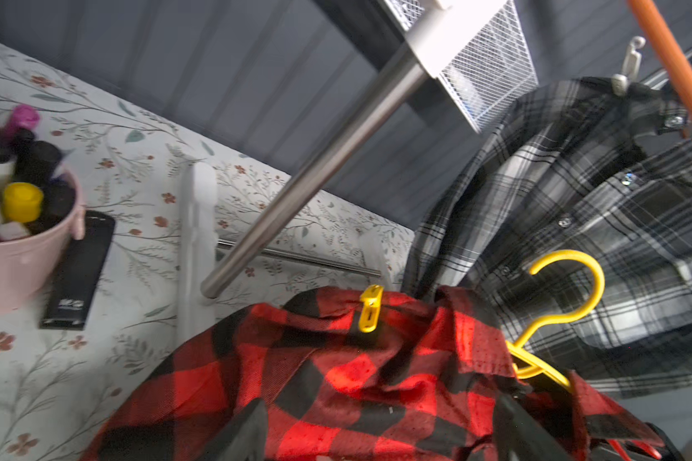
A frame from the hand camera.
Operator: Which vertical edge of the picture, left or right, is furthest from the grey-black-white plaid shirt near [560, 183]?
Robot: left
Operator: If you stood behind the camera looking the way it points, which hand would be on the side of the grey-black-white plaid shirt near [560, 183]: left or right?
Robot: right
